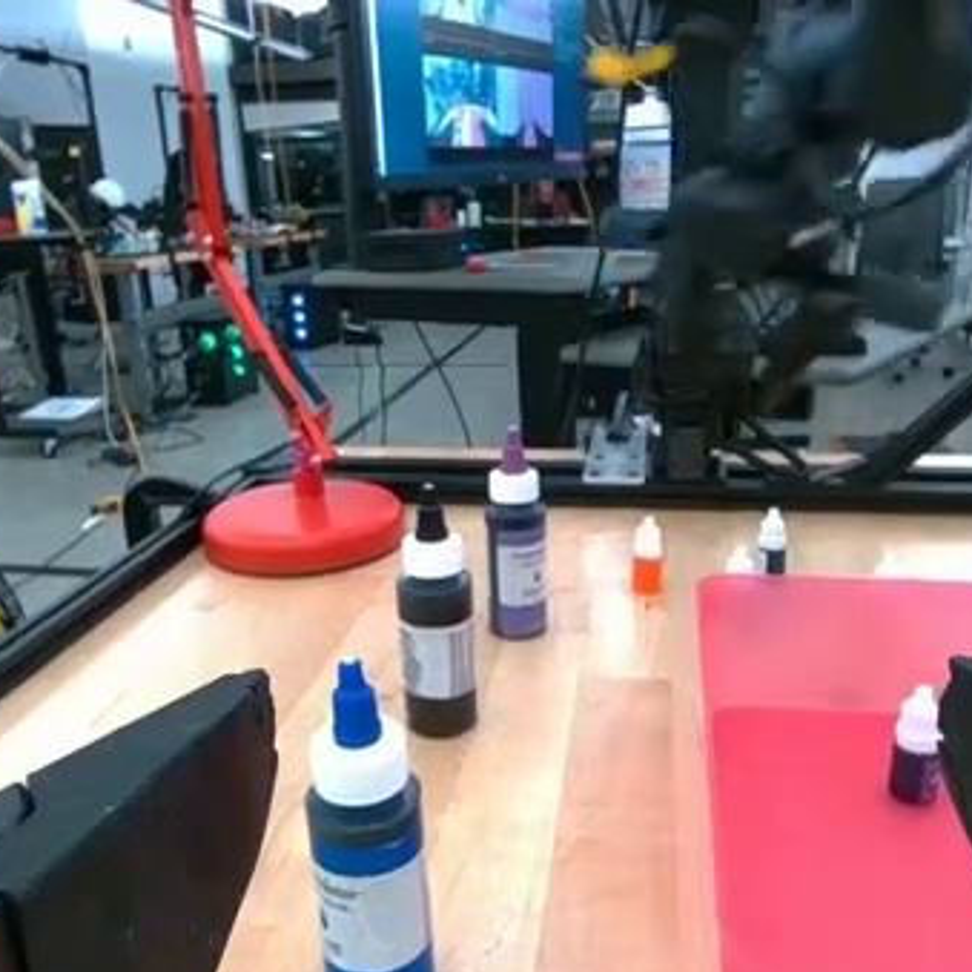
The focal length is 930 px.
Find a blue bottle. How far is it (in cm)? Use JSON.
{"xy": [365, 818], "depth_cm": 26.6}
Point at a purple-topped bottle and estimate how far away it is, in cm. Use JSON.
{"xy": [517, 514], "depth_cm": 51.5}
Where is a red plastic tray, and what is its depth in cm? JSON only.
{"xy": [873, 944], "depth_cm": 32.1}
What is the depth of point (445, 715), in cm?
44.6
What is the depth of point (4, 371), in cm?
385.8
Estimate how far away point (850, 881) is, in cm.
35.0
